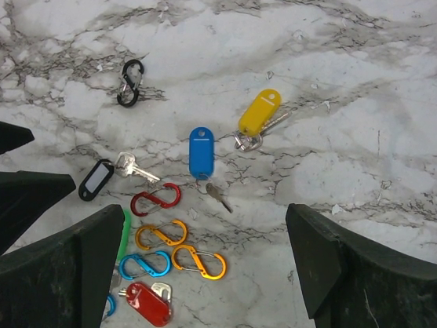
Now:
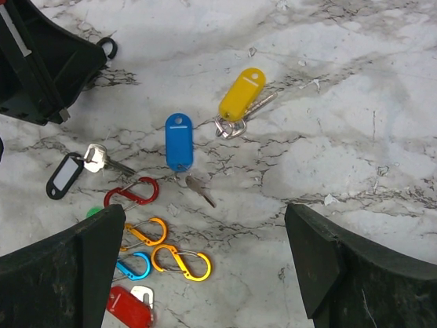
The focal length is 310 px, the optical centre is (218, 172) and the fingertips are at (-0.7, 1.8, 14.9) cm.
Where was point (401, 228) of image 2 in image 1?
[402, 238]
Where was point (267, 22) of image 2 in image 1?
[284, 49]
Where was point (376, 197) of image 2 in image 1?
[380, 208]
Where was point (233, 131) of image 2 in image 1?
[251, 145]
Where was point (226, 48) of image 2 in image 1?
[246, 71]
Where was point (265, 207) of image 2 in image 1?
[277, 214]
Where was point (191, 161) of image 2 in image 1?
[212, 170]
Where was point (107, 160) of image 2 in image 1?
[135, 167]
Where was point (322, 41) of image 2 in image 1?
[333, 67]
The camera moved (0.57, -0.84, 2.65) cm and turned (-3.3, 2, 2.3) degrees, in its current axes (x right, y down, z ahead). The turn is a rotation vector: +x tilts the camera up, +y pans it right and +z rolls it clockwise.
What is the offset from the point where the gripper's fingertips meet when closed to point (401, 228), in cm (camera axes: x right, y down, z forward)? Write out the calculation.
In image 1: (402, 238)
Lens distortion: small
Without the rotation = (402, 238) rotated by (3.3, -2, -2.3) degrees = (388, 211)
Disparity in y = 211 - 228 = -17 px
Pixels from centre = 211 - 172 = 39 px
Depth = (focal length * move down - pixels from centre * move ahead) / disparity = (310 * (-0.84) - 39 * 2.65) / (-17) = (-260.4 - 103.35) / (-17) = -363.75 / (-17) = 21.4 cm
Right of the camera ~ 12.8 cm
Down from the camera ~ 3.9 cm
From the fingertips = (right, down, depth) - fingertips = (12.8, 3.9, 21.4) - (-0.7, 1.8, 14.9) = (13.5, 2.1, 6.5) cm
Would the fingertips close on that exact spot? no
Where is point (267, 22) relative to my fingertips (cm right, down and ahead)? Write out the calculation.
In image 1: (284, 49)
Lens distortion: small
Without the rotation = (284, 49) rotated by (3.3, -2, -2.3) degrees = (269, 26)
Disparity in y = 26 - 22 = 4 px, too small to triangulate
Estimated depth ~ 25.2 cm
Right of the camera = (x - centre x) * depth / focal length = (267 - 218) * 25.2 / 310 = 4.0 cm
Down from the camera = (y - centre y) * depth / focal length = (22 - 172) * 25.2 / 310 = -12.2 cm
From the fingertips = (right, down, depth) - fingertips = (4.0, -12.2, 25.2) - (-0.7, 1.8, 14.9) = (4.7, -14.0, 10.3) cm
Would the fingertips close on that exact spot? no
